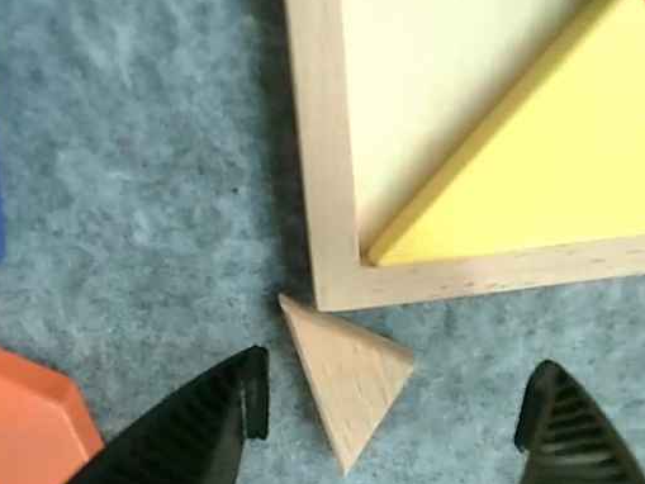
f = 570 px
farther from camera: the spot at [401, 469] or the spot at [345, 60]? The spot at [401, 469]
what depth is the grey carpet at [140, 205] at
Report lengths in centimeters. Answer None if you can't see it. Approximately 11.5 centimetres
Distance between the large yellow triangle at [546, 142] and the spot at [72, 222] please
Report lengths in centimeters. Answer None if you can't see it. Approximately 9.5 centimetres
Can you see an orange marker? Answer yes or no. No
